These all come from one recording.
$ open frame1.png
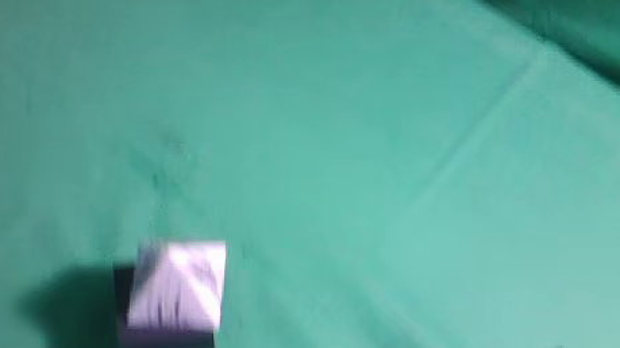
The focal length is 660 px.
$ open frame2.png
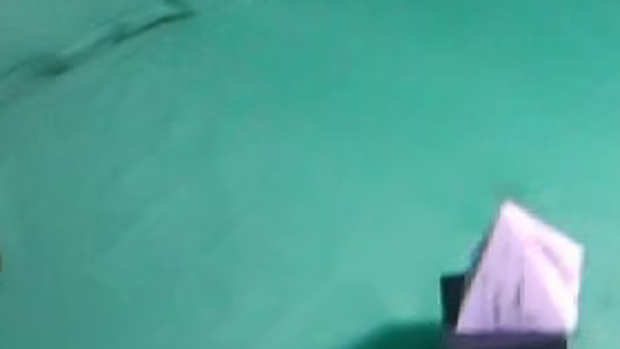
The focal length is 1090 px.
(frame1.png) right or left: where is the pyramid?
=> Left.
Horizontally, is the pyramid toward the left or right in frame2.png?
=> Right.
